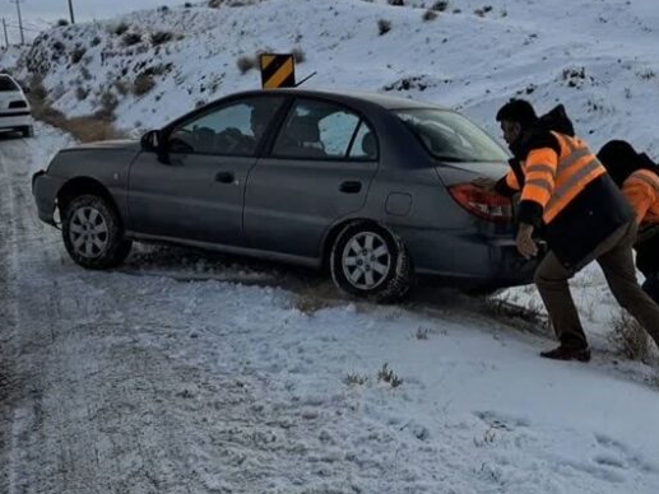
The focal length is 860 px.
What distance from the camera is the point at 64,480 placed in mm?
3653

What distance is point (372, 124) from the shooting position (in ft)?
19.0

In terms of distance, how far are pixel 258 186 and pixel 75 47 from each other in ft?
107

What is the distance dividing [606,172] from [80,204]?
423 centimetres

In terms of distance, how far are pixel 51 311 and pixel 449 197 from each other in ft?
9.29

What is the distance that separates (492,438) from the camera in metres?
3.76

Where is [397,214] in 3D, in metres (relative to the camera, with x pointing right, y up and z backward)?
(0.44, 0.21, -5.50)

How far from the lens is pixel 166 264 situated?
7.15 meters

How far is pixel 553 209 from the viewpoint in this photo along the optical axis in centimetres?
466

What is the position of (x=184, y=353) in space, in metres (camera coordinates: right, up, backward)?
(-0.83, -0.61, -5.04)

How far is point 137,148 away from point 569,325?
147 inches

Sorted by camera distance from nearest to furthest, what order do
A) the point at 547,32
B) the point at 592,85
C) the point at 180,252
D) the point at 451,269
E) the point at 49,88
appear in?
the point at 451,269
the point at 180,252
the point at 592,85
the point at 547,32
the point at 49,88

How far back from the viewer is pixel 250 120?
641 centimetres

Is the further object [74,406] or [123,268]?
[123,268]

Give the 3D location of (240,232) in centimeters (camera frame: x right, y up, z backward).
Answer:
(-65, 11, -630)

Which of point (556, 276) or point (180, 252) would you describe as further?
point (180, 252)

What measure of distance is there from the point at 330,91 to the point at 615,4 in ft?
47.9

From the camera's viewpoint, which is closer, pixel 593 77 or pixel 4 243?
pixel 4 243

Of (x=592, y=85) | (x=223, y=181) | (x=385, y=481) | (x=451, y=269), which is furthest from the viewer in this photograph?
(x=592, y=85)

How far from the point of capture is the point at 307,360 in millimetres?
4783

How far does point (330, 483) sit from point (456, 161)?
2794mm

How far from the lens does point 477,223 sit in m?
5.26

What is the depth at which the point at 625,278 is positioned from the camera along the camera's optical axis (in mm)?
4847
